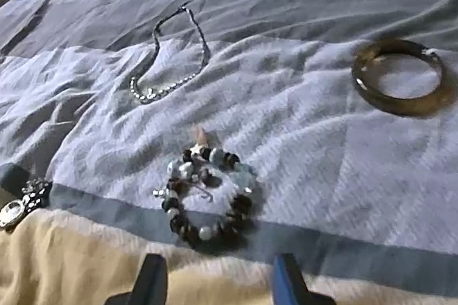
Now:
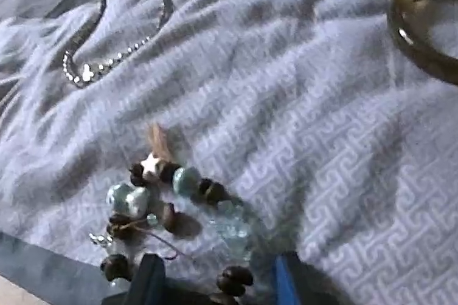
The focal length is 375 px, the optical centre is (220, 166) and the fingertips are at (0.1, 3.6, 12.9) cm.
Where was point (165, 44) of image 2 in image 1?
[206, 79]
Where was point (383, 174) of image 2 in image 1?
[333, 157]
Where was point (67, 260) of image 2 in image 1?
[135, 207]
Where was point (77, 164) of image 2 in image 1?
[146, 150]
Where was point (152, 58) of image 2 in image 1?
[197, 88]
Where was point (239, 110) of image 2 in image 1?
[252, 123]
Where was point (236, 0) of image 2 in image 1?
[253, 53]
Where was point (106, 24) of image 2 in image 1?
[162, 61]
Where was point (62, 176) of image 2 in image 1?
[135, 156]
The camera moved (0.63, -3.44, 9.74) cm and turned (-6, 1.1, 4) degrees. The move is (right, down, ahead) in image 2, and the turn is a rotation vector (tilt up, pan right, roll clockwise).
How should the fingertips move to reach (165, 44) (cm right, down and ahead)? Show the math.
Same point in image 1: (206, 79)
Lens distortion: small
With the camera's turn undone = (206, 79) rotated by (6, -1.1, -4) degrees = (191, 38)
Shift in x = 191 - 165 = 26 px
Pixels from centre = 191 - 220 = -29 px
Depth = (focal length · move right - pixels from centre · move ahead) / shift = (375 · 0.63 - (-29) · 9.74) / 26 = (236.25 - (-282.46)) / 26 = 518.71 / 26 = 20.0 cm
Right of the camera ≈ -3.0 cm
Down from the camera ≈ -6.8 cm
From the fingertips = (right, down, depth) - fingertips = (-3.0, -6.8, 20.0) - (0.1, 3.6, 12.9) = (-3.1, -10.4, 7.1) cm
Between the fingers? no
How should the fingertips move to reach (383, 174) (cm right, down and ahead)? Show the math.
Same point in image 1: (333, 157)
Lens distortion: large, but it mostly cancels out here
With the camera's turn undone = (333, 157) rotated by (6, -1.1, -4) degrees = (324, 110)
Shift in y = 110 - 174 = -64 px
Pixels from centre = 110 - 166 = -56 px
Depth = (focal length · move down - pixels from centre · move ahead) / shift = (375 · (-3.44) - (-56) · 9.74) / (-64) = (-1290 - (-545.44)) / (-64) = -744.56 / (-64) = 11.6 cm
Right of the camera ≈ 5.4 cm
Down from the camera ≈ 0.3 cm
From the fingertips = (right, down, depth) - fingertips = (5.4, 0.3, 11.6) - (0.1, 3.6, 12.9) = (5.3, -3.3, -1.3) cm
Between the fingers? no
